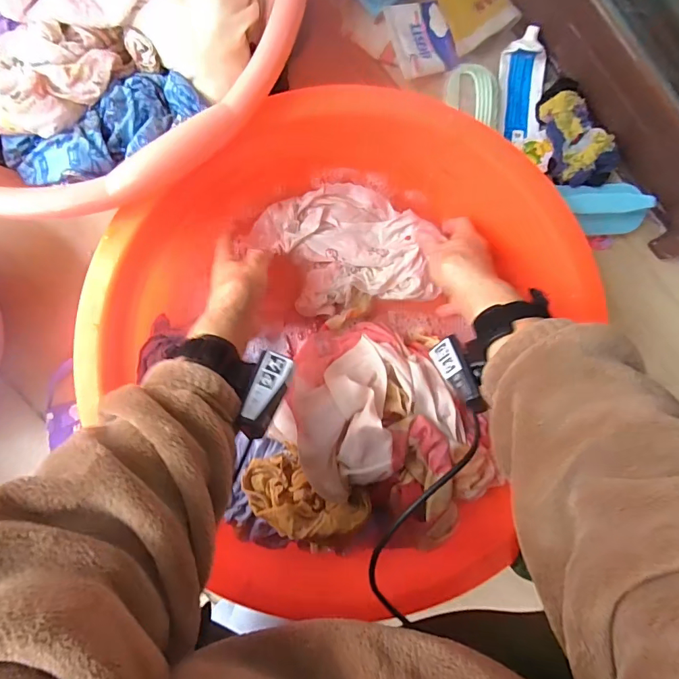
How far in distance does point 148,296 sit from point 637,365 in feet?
1.49

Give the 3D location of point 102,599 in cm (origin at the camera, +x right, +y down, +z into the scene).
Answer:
(-10.6, 11.5, 18.3)

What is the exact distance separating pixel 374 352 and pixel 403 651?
26.9 cm

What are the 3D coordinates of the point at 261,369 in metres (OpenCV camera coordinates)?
(-0.066, 0.025, 0.349)

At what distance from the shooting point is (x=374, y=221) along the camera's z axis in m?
0.53

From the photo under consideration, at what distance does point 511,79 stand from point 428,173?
14.5cm

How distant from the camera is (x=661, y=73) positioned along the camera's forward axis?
43.2 cm

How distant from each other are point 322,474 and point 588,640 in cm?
23.1

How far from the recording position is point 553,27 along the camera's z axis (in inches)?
18.18

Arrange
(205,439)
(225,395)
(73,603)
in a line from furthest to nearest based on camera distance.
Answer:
1. (225,395)
2. (205,439)
3. (73,603)

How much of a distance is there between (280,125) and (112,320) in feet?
0.82

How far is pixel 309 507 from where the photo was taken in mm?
421

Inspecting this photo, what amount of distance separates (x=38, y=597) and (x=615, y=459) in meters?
0.28

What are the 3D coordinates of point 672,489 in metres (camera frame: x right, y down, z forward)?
(0.156, 0.070, 0.211)

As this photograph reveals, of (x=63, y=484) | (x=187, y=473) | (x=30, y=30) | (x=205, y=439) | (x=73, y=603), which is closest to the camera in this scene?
(x=73, y=603)

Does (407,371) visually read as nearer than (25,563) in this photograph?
No

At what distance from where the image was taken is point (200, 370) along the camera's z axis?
31.2cm

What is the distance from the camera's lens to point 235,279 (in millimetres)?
384

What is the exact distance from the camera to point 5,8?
378 millimetres

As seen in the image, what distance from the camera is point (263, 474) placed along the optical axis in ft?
1.43

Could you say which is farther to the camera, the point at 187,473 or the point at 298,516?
the point at 298,516

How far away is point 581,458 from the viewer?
0.824 ft

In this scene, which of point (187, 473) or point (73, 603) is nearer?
point (73, 603)
